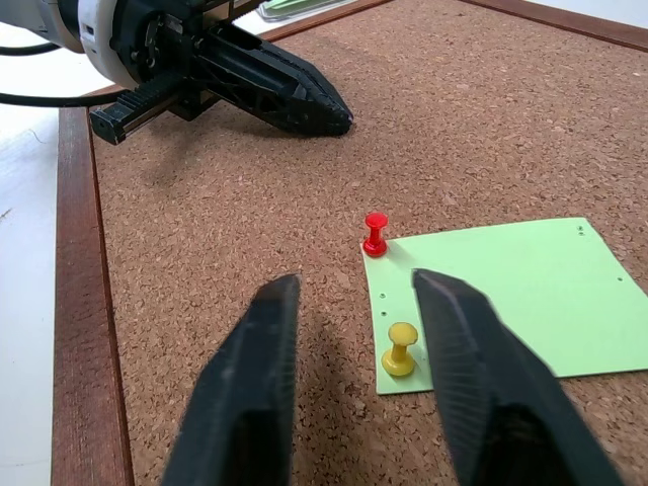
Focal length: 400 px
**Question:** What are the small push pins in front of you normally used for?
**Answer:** Fastening paper to a board

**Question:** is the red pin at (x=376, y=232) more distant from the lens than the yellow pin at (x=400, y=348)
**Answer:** yes

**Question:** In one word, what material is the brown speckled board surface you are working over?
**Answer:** Cork

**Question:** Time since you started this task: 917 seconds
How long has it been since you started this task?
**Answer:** It has been 917 seconds since I started this task.

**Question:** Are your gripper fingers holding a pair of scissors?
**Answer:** No, they aren't.

